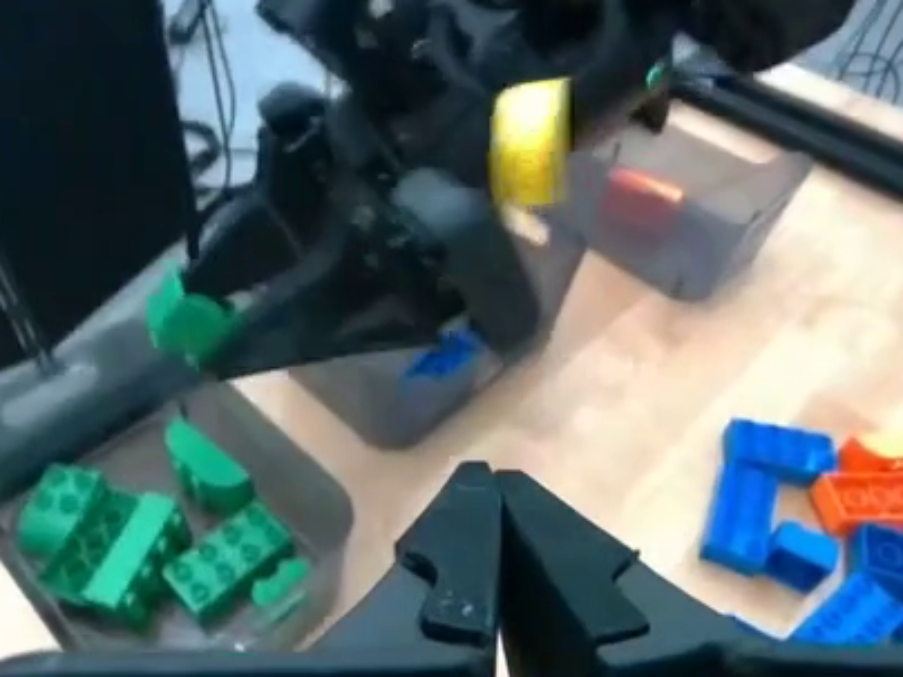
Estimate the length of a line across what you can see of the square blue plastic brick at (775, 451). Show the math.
Actual size: about 6.9 cm
Edge pixels: (722, 441), (833, 463)
Size in pixels = sqrt((833 - 722)^2 + (463 - 441)^2) = 113 px
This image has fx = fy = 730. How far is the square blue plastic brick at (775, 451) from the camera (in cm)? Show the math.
Depth = focal length * actual size / size in pixels = 730 * 6.9 / 113 = 44.6 cm
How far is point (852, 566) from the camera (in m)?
0.414
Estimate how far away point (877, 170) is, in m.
0.696
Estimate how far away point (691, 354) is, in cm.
54.0
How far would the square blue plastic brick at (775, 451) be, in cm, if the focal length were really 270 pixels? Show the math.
Depth = focal length * actual size / size in pixels = 270 * 6.9 / 113 = 16.5 cm
